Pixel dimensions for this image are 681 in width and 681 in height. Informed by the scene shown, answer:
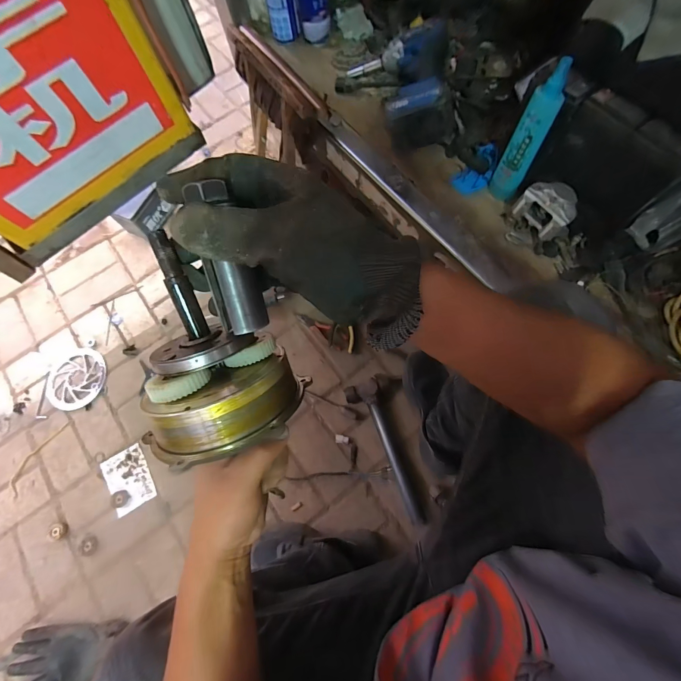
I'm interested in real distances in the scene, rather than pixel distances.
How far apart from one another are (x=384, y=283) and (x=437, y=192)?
19.41 inches

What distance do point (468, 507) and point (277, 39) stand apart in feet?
3.213

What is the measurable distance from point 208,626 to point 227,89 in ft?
4.692

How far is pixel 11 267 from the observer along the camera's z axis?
53.3 centimetres

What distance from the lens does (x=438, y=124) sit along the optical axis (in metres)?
0.575

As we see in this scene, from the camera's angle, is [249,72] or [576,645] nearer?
[576,645]

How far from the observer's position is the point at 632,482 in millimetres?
206

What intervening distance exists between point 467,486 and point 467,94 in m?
0.700

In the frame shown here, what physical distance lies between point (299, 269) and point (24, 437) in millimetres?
992

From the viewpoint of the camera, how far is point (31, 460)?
77.9cm

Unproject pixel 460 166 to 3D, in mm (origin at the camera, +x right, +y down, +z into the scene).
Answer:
(221, -320, 610)

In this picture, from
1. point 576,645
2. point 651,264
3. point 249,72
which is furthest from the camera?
point 249,72

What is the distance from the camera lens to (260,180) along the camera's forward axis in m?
0.189

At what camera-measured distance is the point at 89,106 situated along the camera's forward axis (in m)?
0.468

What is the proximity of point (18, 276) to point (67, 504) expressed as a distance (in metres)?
0.525

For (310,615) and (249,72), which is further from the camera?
(249,72)

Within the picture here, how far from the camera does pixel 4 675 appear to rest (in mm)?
656

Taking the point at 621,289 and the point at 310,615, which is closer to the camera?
the point at 310,615

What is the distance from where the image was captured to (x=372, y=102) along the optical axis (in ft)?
2.214

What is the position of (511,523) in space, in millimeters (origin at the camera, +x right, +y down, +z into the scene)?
(177, 189, 344)

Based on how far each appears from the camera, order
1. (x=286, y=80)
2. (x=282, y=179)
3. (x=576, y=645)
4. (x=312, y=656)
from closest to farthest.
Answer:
(x=282, y=179)
(x=576, y=645)
(x=312, y=656)
(x=286, y=80)

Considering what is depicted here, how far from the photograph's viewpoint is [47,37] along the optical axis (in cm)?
39.6

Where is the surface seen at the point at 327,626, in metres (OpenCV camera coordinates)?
(-0.013, 0.292, 0.340)
